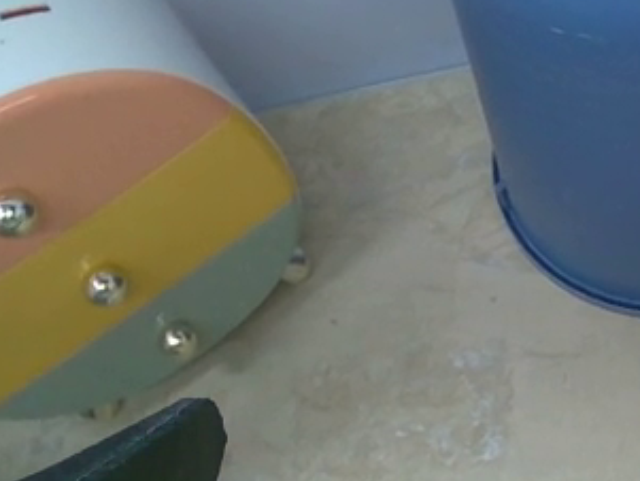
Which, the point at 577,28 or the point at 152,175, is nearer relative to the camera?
the point at 577,28

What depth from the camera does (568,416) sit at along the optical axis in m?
0.528

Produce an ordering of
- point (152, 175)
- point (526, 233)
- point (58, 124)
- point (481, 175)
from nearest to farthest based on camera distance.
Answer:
point (58, 124)
point (152, 175)
point (526, 233)
point (481, 175)

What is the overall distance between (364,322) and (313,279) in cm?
5.2

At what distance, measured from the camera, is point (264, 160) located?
0.523 m

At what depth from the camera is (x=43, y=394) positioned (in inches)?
22.40

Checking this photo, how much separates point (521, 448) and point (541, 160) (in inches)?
7.00

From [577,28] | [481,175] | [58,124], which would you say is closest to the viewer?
[577,28]

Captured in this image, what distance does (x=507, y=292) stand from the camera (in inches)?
22.85

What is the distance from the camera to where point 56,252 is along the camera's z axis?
1.631ft

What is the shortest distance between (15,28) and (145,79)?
64 mm

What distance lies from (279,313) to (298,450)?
9.7cm

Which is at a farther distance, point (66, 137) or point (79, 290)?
point (79, 290)

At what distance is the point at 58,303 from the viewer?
520mm

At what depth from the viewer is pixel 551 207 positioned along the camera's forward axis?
0.496 m

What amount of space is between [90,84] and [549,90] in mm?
207

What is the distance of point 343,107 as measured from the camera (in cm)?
70.1

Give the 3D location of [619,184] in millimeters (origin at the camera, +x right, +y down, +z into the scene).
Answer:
(149, -29, 439)

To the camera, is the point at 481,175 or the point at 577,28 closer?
the point at 577,28

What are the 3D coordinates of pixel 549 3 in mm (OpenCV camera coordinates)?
(92, -96, 362)

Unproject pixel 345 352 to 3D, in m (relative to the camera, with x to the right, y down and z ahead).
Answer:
(0.019, 0.072, 0.604)

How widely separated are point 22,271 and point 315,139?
0.860ft

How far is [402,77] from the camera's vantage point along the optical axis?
0.695m
